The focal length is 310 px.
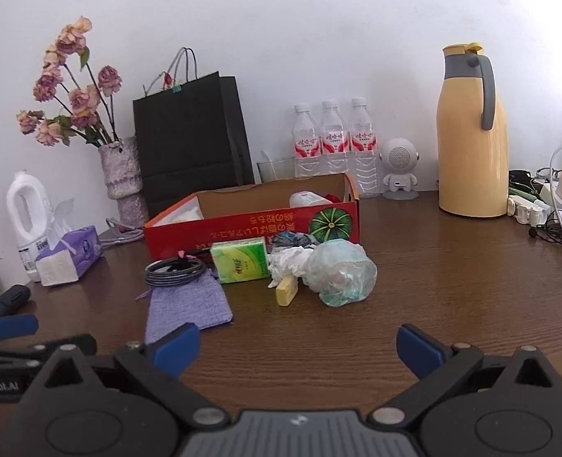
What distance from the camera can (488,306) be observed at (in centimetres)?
24.1

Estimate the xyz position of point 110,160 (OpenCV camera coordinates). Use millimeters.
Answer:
(-435, -180, 680)

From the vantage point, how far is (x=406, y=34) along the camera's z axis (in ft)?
1.846

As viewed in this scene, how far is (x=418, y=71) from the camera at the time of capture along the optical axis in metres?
0.588

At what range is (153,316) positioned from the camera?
1.050 ft

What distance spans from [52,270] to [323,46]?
2.412 ft

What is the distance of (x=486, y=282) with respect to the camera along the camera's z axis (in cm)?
28.1

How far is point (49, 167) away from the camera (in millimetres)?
875

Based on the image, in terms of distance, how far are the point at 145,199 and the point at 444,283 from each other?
26.53 inches

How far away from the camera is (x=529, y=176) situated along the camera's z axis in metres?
0.533

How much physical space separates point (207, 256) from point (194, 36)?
587 millimetres

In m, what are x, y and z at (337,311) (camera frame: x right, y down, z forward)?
(0.055, 0.081, 0.289)

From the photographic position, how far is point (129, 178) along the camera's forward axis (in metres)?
0.705

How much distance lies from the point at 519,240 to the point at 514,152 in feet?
1.300

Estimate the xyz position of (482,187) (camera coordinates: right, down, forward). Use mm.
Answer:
(339, -77, 436)

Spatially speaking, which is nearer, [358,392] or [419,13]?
[358,392]

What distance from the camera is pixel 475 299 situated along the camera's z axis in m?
0.257

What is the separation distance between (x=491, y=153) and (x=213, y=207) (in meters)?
0.558

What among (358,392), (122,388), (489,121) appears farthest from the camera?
(489,121)

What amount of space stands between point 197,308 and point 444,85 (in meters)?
0.536

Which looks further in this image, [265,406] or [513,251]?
[513,251]

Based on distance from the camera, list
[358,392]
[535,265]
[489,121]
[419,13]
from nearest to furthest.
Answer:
[358,392] → [535,265] → [489,121] → [419,13]

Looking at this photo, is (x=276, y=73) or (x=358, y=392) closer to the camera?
(x=358, y=392)
